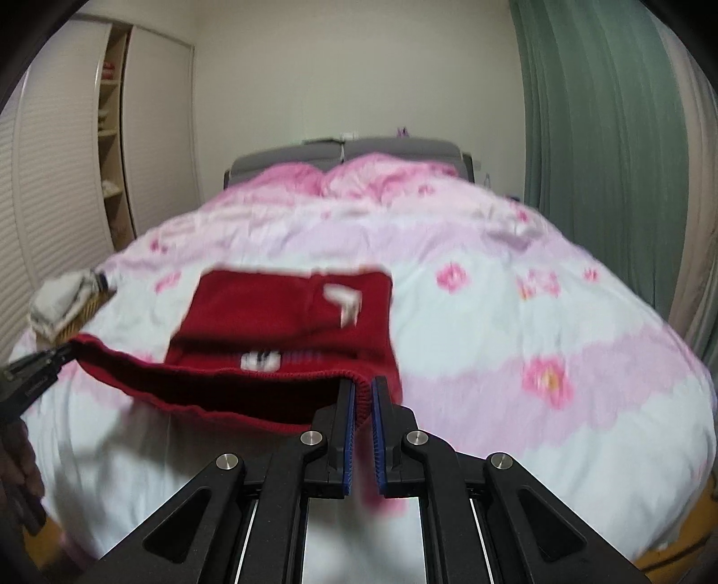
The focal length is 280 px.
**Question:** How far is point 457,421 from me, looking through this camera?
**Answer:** 253 mm.

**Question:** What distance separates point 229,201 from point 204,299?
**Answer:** 890 mm.

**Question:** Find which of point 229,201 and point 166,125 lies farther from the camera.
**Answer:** Point 166,125.

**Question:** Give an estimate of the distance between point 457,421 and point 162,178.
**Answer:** 2384 mm.

